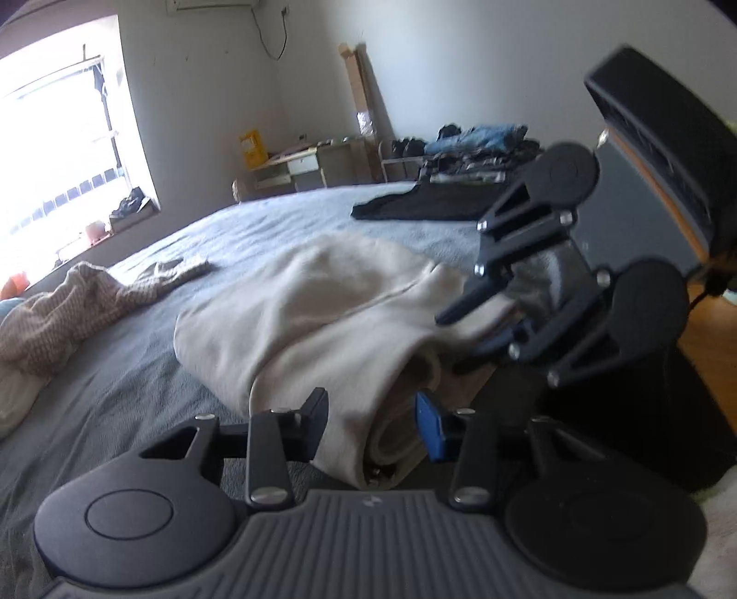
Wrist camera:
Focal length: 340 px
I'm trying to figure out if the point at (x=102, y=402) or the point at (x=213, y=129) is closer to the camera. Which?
point at (x=102, y=402)
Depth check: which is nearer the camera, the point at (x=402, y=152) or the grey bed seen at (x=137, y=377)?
grey bed seen at (x=137, y=377)
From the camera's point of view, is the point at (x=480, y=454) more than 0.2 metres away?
no
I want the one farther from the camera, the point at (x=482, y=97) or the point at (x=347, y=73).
point at (x=347, y=73)
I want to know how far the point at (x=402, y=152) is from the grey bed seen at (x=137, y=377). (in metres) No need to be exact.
1.8
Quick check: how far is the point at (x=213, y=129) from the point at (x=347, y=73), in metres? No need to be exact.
1.0
